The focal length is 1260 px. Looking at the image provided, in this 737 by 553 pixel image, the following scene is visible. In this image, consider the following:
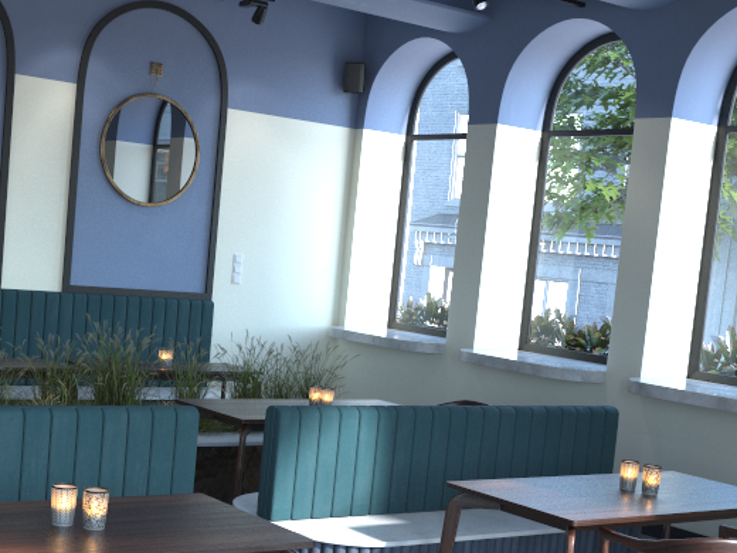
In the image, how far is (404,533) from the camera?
5.42 meters

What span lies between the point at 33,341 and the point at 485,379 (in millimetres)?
3354

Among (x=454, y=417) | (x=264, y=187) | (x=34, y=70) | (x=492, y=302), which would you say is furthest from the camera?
(x=264, y=187)

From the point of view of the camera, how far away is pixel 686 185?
27.6 ft

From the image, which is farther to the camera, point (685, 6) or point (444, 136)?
point (444, 136)

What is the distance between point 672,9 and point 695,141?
853 mm

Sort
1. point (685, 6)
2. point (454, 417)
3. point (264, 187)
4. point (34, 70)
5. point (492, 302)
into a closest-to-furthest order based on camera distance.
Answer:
1. point (454, 417)
2. point (685, 6)
3. point (34, 70)
4. point (492, 302)
5. point (264, 187)

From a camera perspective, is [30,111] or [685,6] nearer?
[685,6]

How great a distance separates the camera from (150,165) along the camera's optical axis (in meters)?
9.65

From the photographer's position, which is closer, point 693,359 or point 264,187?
point 693,359

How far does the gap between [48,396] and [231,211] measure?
3.43 metres

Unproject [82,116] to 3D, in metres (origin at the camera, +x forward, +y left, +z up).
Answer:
(9.28, 2.11, 1.18)

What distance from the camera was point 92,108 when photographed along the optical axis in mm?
9331

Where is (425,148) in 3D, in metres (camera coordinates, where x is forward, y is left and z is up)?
(10.88, -0.48, 1.09)

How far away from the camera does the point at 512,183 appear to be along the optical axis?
31.7 ft

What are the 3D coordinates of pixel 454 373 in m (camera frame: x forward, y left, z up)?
(9.68, -0.66, -0.75)

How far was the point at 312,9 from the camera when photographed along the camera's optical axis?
413 inches

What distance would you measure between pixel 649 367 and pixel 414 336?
7.96 ft

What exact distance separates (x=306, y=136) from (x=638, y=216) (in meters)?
3.22

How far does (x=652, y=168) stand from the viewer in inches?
329

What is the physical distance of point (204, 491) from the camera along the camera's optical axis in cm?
726

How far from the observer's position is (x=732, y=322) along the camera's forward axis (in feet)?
27.5

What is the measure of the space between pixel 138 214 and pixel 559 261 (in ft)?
10.6
